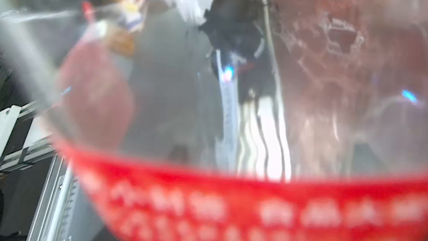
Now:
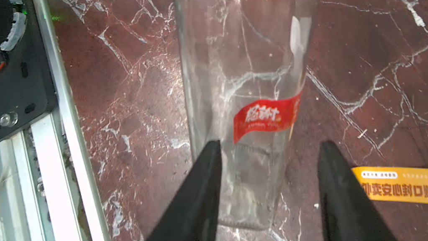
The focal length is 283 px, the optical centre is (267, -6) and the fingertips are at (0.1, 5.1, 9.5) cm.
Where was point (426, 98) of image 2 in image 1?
out of view
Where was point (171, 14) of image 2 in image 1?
[347, 53]
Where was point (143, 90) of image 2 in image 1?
[322, 94]
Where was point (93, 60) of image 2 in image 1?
[293, 74]
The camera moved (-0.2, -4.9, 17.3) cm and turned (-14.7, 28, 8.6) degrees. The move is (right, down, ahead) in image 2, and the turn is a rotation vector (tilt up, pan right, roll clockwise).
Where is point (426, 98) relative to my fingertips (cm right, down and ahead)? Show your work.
Match in image 1: out of view, so can't triangulate
Estimated depth ≈ 22.4 cm
Right of the camera ≈ 12.6 cm
Down from the camera ≈ 7.7 cm
From the fingertips = (right, down, depth) - fingertips = (12.6, 7.7, 22.4) - (0.1, 5.1, 9.5) = (12.5, 2.6, 12.9) cm
Between the fingers? no
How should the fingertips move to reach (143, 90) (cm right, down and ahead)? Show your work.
Match in image 1: (322, 94)
Lens distortion: small
With the camera's turn undone = (322, 94) rotated by (14.7, -28, -8.6) degrees = (190, 19)
Disparity in y = 19 - 90 = -71 px
Pixels from centre = 19 - (-6) = 25 px
Depth = (focal length · move down - pixels from centre · move ahead) / disparity = (283 · (-4.9) - 25 · 17.3) / (-71) = (-1386.7 - 432.5) / (-71) = -1819.2 / (-71) = 25.6 cm
Right of the camera ≈ -11.2 cm
Down from the camera ≈ 8.1 cm
From the fingertips = (right, down, depth) - fingertips = (-11.2, 8.1, 25.6) - (0.1, 5.1, 9.5) = (-11.3, 3.0, 16.1) cm
Between the fingers? no
